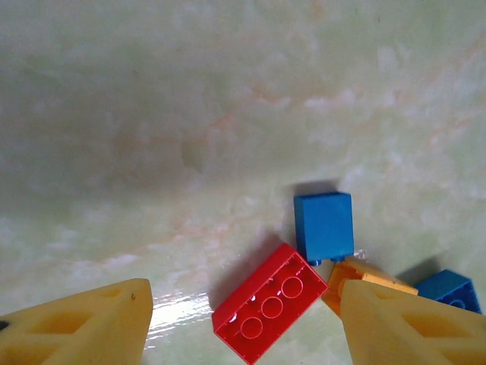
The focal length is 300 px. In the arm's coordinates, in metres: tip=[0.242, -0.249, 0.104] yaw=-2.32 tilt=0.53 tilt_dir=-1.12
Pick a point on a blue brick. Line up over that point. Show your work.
Blue brick: at (323, 214)
Going straight down, the gripper lands at: (217, 227)
Error right in the picture ≈ 0.061 m
Error up in the picture ≈ 0.009 m
Picture right, in the arm's axes = (cos(yaw), sin(yaw)) = (cos(-2.32), sin(-2.32)) = (-0.681, -0.732)
Picture up, in the arm's axes = (-sin(yaw), cos(yaw)) = (0.732, -0.681)
Move = error right × picture right + error up × picture up = 0.061 × (-0.681, -0.732) + 0.009 × (0.732, -0.681) = (-0.035, -0.051) m
Target = tip + move = (0.242, -0.249) + (-0.035, -0.051) = (0.207, -0.300) m
Length of the move = √((-0.035)² + (-0.051)²) = 0.062 m
Lined up before moving (within 0.02 m)? 0.062 ≥ 0.02, so no
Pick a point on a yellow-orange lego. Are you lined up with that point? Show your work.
Yellow-orange lego: at (353, 269)
Going straight down, the gripper lands at: (217, 227)
Error right in the picture ≈ 0.082 m
Error up in the picture ≈ -0.025 m
Picture right, in the arm's axes = (cos(yaw), sin(yaw)) = (cos(-2.32), sin(-2.32)) = (-0.681, -0.732)
Picture up, in the arm's axes = (-sin(yaw), cos(yaw)) = (0.732, -0.681)
Move = error right × picture right + error up × picture up = 0.082 × (-0.681, -0.732) + (-0.025) × (0.732, -0.681) = (-0.074, -0.043) m
Target = tip + move = (0.242, -0.249) + (-0.074, -0.043) = (0.168, -0.292) m
Length of the move = √((-0.074)² + (-0.043)²) = 0.086 m
Lined up (within 0.02 m)? 0.086 ≥ 0.02, so no
